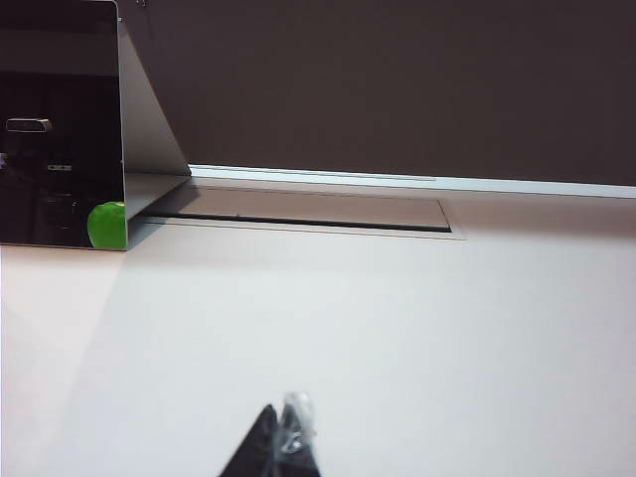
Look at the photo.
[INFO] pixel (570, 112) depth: 59 cm
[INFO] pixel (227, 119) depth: 61 cm
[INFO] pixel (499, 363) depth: 34 cm
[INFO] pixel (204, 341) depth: 34 cm
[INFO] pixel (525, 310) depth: 40 cm
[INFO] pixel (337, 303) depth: 39 cm
